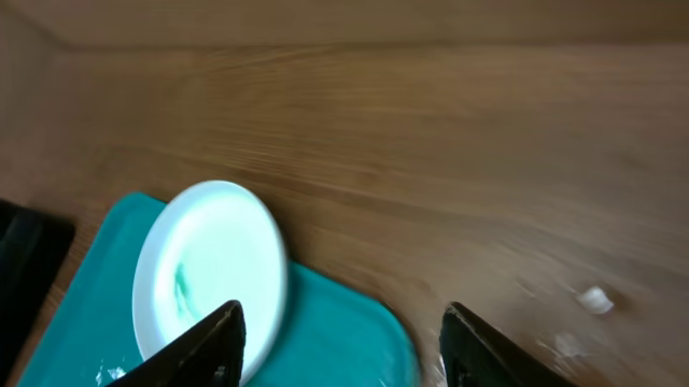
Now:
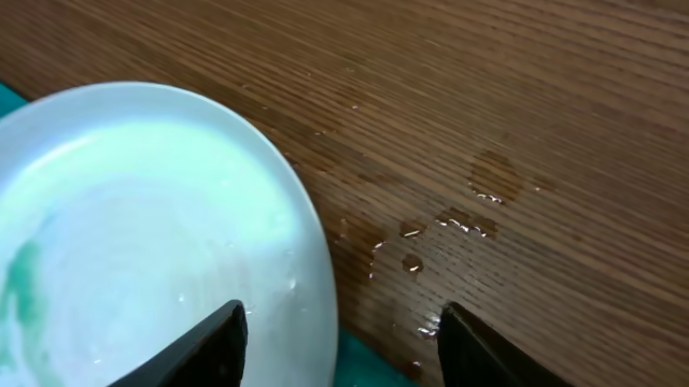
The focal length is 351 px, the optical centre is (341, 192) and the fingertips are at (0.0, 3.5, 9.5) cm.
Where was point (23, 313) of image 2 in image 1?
[183, 291]
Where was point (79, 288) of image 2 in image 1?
[200, 276]
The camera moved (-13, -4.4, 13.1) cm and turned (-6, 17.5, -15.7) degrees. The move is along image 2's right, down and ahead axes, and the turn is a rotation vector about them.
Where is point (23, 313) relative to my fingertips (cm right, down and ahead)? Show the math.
Match in image 1: (183, 291)
Lens distortion: small
Corrected for the turn = (183, 291) rotated by (6, -17.5, 15.7) degrees = (12, 198)
Disparity in y = 198 − 313 = -115 px
Pixels from centre = 198 − 192 = 6 px
Depth = (focal length × move down − pixels from centre × move ahead) ÷ disparity = (351 × (-4.4) − 6 × 13.1) ÷ (-115) = (-1544.4 − 78.6) ÷ (-115) = -1623 ÷ (-115) = 14.1 cm
Right of the camera ≈ -13.0 cm
Down from the camera ≈ 4.9 cm
From the fingertips = (right, down, depth) − fingertips = (-13.0, 4.9, 14.1) − (0.0, 3.5, 9.5) = (-13.0, 1.4, 4.6) cm
Between the fingers? no
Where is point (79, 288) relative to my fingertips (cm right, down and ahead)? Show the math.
Match in image 1: (200, 276)
Lens distortion: small
Corrected for the turn = (200, 276) rotated by (6, -17.5, 15.7) degrees = (40, 186)
Disparity in y = 186 − 288 = -102 px
Pixels from centre = 186 − 192 = -6 px
Depth = (focal length × move down − pixels from centre × move ahead) ÷ disparity = (351 × (-4.4) − (-6) × 13.1) ÷ (-102) = (-1544.4 − (-78.6)) ÷ (-102) = -1465.8 ÷ (-102) = 14.4 cm
Right of the camera ≈ -10.9 cm
Down from the camera ≈ 4.0 cm
From the fingertips = (right, down, depth) − fingertips = (-10.9, 4.0, 14.4) − (0.0, 3.5, 9.5) = (-10.9, 0.5, 4.9) cm
Between the fingers? no
